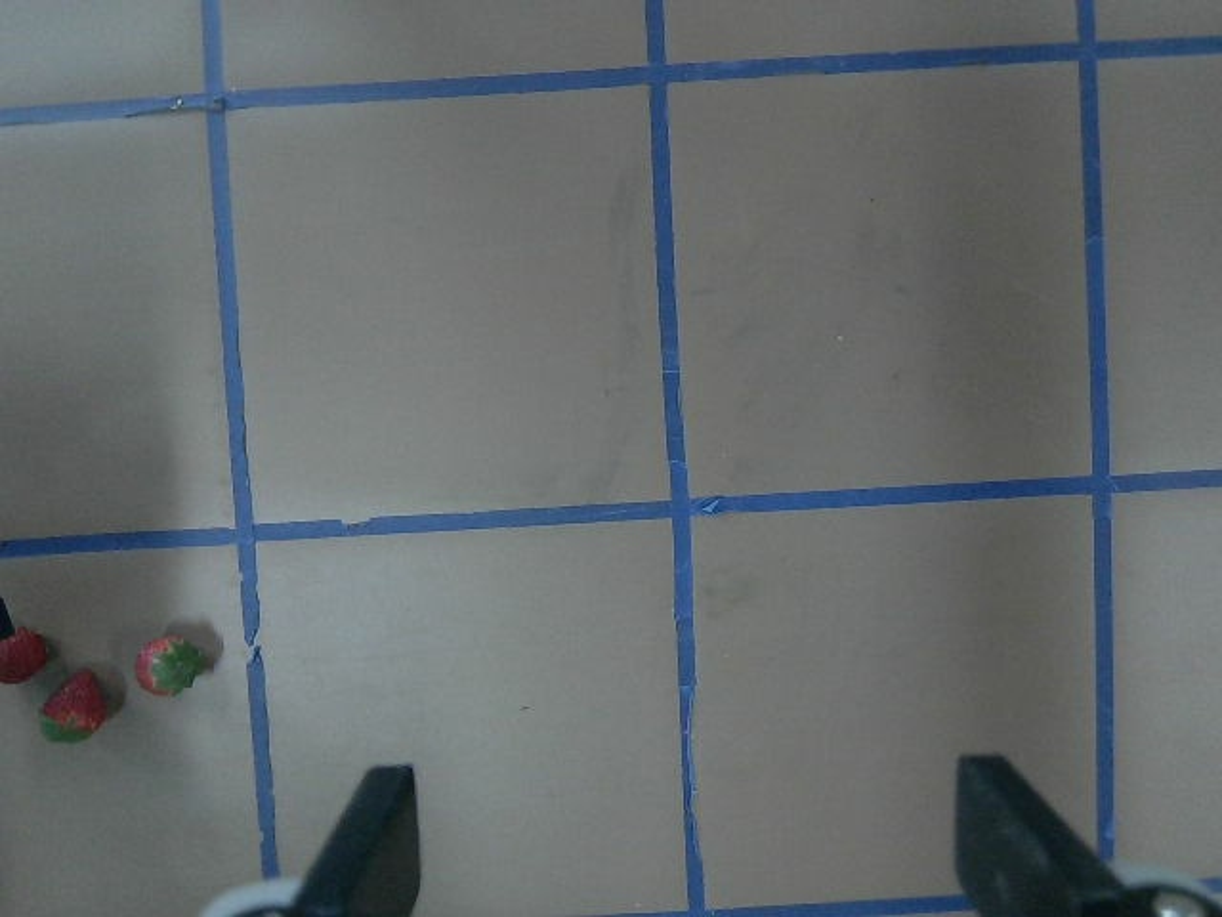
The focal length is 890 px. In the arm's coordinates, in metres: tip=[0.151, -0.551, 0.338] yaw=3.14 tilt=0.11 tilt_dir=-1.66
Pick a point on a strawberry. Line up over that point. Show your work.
Strawberry: pixel (73, 711)
Where the gripper would land: (637, 568)
Offset right in the picture ≈ -0.304 m
Offset up in the picture ≈ -0.066 m
Picture right, in the arm's axes = (cos(yaw), sin(yaw)) = (cos(3.14), sin(3.14)) = (-1.000, 0.002)
Picture up, in the arm's axes = (-sin(yaw), cos(yaw)) = (-0.002, -1.000)
Move = offset right · picture right + offset up · picture up = -0.304 · (-1.000, 0.002) + (-0.066) · (-0.002, -1.000) = (0.304, 0.065) m
Goal = tip + move = (0.151, -0.551) + (0.304, 0.065) = (0.455, -0.486) m
Distance to move = √(0.304² + 0.065²) = 0.311 m
Lined up to begin with (within 0.02 m)? 0.311 ≥ 0.02, so no
